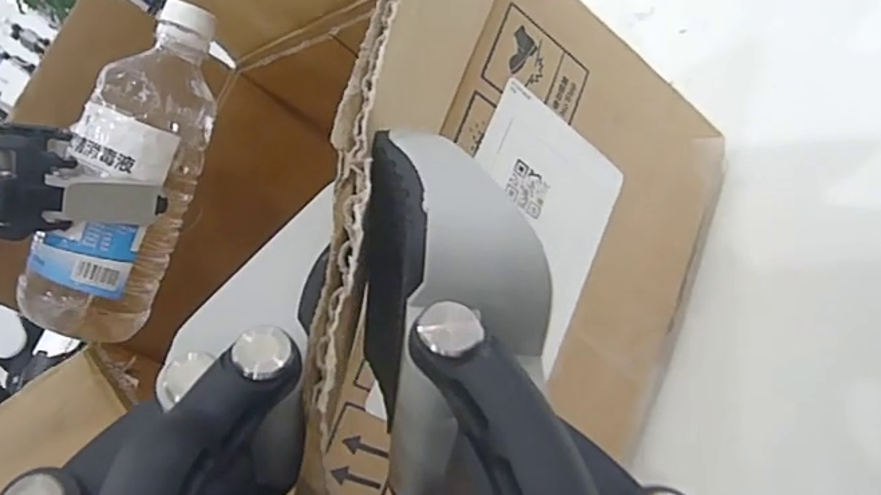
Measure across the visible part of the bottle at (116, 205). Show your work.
Real size ≈ 18.1 cm
Edges: (71, 336), (188, 3)
Size in the image = √((188 − 71)² + (336 − 3)²) = 353 px
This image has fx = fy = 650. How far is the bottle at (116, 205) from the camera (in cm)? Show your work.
Depth = focal length × real size / size in the image = 650 × 18.1 / 353 = 33.3 cm
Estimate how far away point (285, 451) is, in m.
0.085
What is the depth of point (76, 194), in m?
0.295
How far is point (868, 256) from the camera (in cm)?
24.9
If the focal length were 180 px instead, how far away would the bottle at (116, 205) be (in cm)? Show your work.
Depth = focal length × real size / size in the image = 180 × 18.1 / 353 = 9.2 cm
